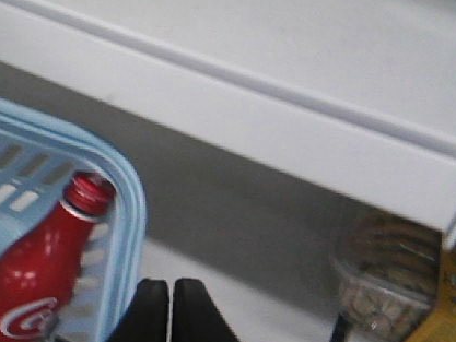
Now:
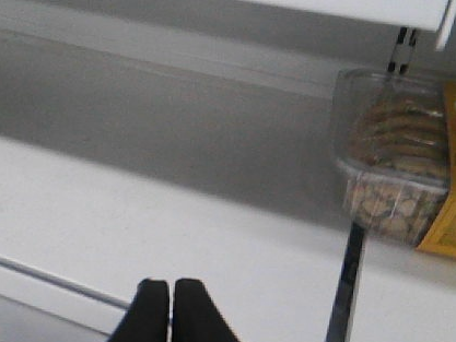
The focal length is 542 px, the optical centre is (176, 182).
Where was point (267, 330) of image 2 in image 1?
out of view
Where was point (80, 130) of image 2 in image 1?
hidden
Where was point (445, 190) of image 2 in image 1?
[429, 306]
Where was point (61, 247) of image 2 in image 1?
hidden
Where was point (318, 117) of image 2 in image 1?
[320, 197]
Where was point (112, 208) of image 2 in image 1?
hidden
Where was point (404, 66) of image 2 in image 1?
hidden
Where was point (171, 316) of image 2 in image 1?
on the gripper
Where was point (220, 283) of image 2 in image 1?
out of view
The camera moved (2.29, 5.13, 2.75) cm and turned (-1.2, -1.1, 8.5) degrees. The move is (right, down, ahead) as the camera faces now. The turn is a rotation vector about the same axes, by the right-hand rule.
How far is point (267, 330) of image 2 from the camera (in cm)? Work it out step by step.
In image 1: out of view, so can't triangulate
Estimated depth ≈ 40.2 cm
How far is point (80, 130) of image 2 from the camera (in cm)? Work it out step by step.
In image 1: hidden, so can't triangulate
Estimated depth ≈ 59.4 cm
